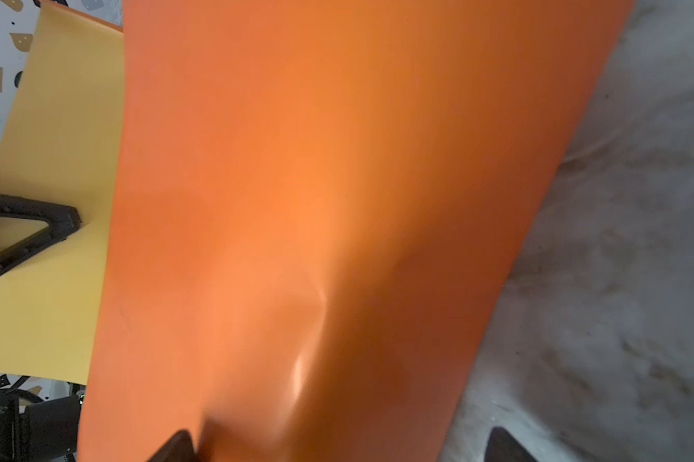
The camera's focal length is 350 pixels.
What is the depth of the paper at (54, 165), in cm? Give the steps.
True span ≈ 22.1 cm
Opposite edges: (29, 375), (73, 11)
Span in the image = √((73 - 29)² + (375 - 11)²) = 367 px
Distance from the camera = focal length · true span / span in the image = 350 · 22.1 / 367 = 21.1 cm
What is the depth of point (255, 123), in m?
0.078
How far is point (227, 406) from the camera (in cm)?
8.4
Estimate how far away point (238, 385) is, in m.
0.081
